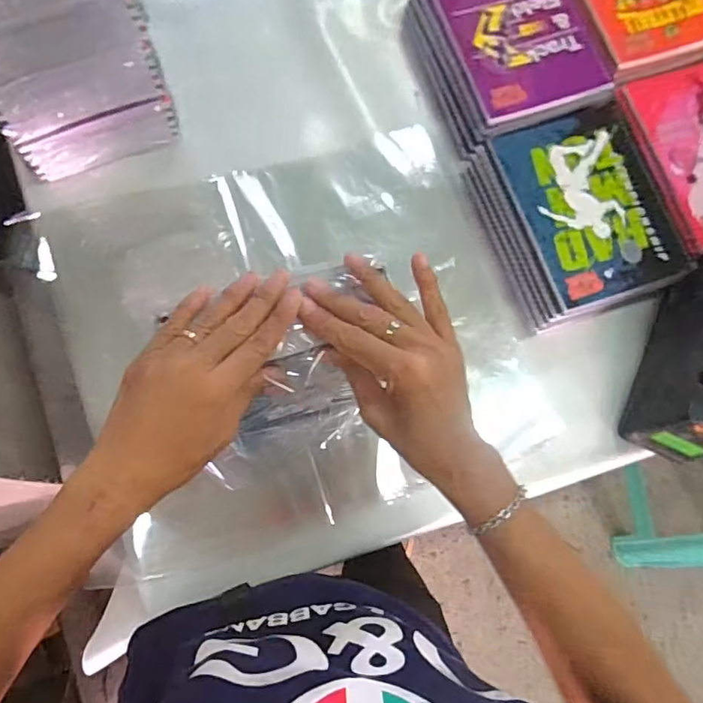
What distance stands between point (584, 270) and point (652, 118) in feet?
0.64

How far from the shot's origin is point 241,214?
594mm

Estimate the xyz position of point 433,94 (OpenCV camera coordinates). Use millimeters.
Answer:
(87, -273, 634)

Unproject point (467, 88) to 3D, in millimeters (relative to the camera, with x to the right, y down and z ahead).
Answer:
(119, -269, 613)

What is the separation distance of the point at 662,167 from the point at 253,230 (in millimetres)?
424

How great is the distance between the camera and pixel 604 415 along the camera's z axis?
0.55 meters

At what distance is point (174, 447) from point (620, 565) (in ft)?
4.13

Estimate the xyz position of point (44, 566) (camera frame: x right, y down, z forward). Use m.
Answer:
(-0.176, 0.123, 0.281)

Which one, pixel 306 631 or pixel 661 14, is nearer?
pixel 306 631

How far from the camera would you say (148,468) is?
308mm

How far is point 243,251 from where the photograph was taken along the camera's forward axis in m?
0.59

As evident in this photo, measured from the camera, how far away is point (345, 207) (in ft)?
2.00

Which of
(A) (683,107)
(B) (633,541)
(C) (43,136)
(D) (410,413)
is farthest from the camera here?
(B) (633,541)

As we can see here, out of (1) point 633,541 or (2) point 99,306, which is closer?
(2) point 99,306

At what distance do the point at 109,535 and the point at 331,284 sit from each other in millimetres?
209

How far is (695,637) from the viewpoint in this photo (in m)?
1.15

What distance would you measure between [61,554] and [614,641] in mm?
333

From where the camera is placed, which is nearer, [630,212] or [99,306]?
[630,212]

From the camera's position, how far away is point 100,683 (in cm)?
47.9

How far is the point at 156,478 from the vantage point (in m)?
0.31

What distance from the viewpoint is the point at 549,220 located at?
0.56m

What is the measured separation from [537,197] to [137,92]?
40.2 cm

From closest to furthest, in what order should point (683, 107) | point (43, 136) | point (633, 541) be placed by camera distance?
point (43, 136)
point (683, 107)
point (633, 541)
